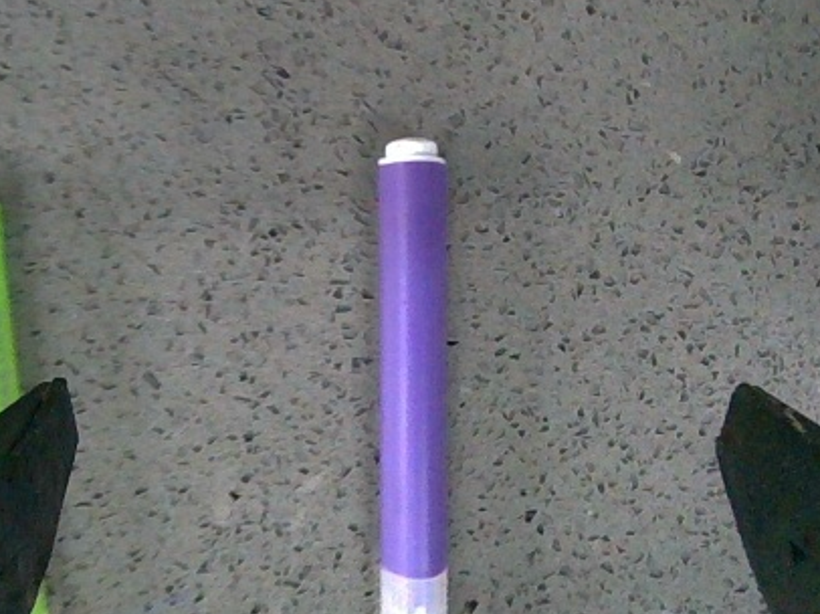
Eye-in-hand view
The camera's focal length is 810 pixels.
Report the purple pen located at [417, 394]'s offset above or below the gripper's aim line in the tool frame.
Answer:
Move 4.9 cm down.
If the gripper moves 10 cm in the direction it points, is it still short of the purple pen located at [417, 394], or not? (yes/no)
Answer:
no
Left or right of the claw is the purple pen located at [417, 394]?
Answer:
Right for the purple pen located at [417, 394].
